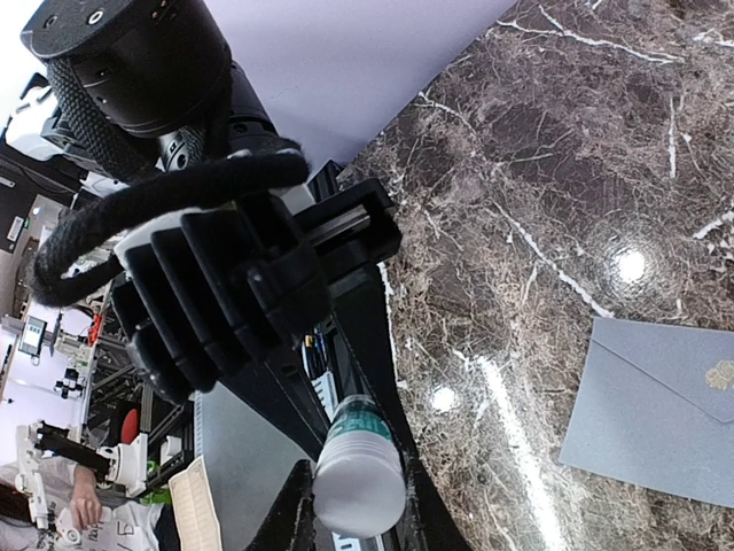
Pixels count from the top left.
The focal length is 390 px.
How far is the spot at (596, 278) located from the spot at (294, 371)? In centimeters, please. ~24.6 centimetres
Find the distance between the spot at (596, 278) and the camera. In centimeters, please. ~26.5 centimetres
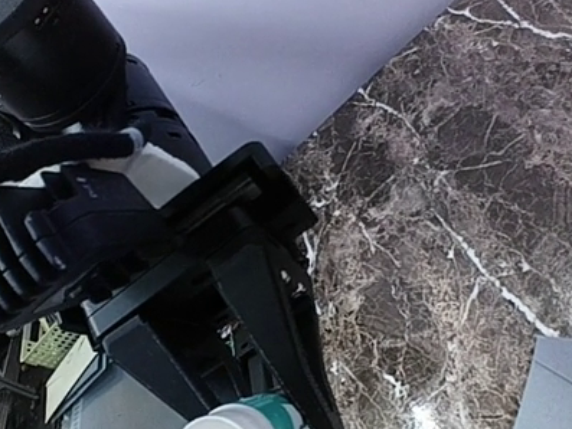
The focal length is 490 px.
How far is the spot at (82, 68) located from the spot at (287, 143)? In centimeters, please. ~55.3 centimetres
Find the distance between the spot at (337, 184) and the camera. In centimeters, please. ~56.4 centimetres
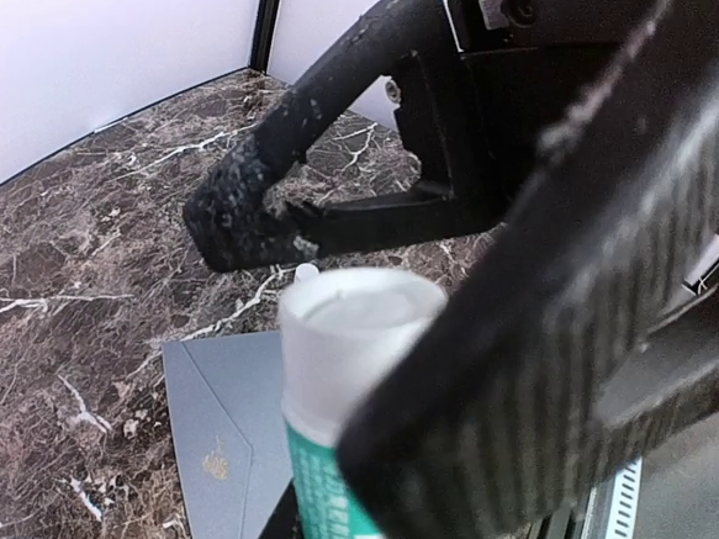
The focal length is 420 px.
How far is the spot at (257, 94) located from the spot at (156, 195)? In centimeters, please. ~32.3 centimetres
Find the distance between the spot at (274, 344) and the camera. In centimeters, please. ~37.2 centimetres
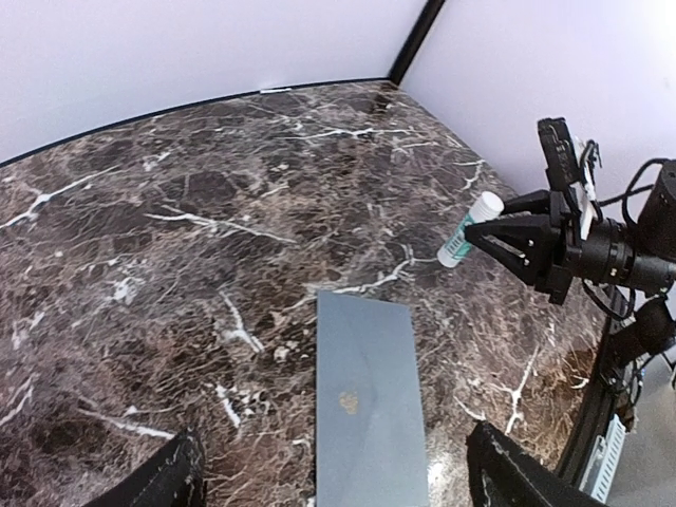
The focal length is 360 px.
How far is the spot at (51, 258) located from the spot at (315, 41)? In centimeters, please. ~55.8 centimetres
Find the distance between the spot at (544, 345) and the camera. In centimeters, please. ~45.0 centimetres
